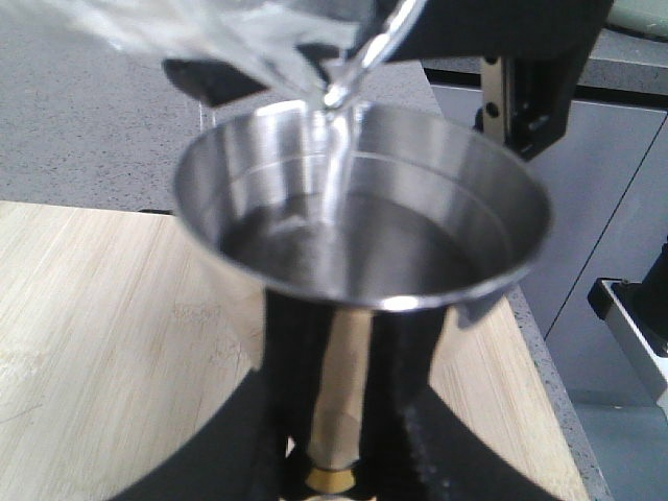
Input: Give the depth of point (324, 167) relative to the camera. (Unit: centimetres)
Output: 12 cm.
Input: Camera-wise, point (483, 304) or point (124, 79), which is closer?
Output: Point (483, 304).
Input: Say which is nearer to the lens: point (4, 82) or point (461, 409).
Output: Point (461, 409).
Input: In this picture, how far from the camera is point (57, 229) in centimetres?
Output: 26 cm.
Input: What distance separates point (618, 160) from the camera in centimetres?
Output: 81 cm.
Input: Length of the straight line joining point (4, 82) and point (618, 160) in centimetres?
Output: 81 cm.
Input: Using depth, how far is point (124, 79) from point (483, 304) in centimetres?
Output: 46 cm.
